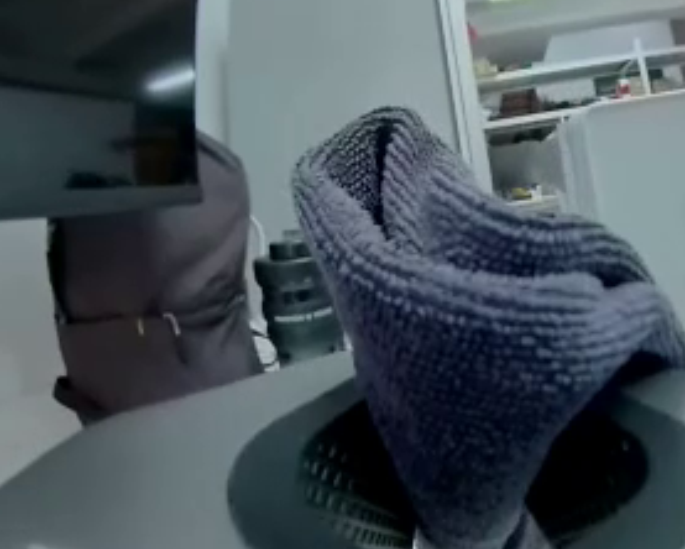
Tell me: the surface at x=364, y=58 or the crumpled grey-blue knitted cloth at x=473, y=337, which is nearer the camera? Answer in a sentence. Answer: Of the surface at x=364, y=58 and the crumpled grey-blue knitted cloth at x=473, y=337, the one in front from the camera's view is the crumpled grey-blue knitted cloth at x=473, y=337.
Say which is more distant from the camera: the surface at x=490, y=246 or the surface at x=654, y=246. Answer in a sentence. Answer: When the surface at x=490, y=246 and the surface at x=654, y=246 are compared by camera distance, the farther is the surface at x=654, y=246.
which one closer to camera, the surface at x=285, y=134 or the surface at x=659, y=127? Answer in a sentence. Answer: Comparing the surface at x=285, y=134 and the surface at x=659, y=127, the smaller distance from the camera belongs to the surface at x=659, y=127.
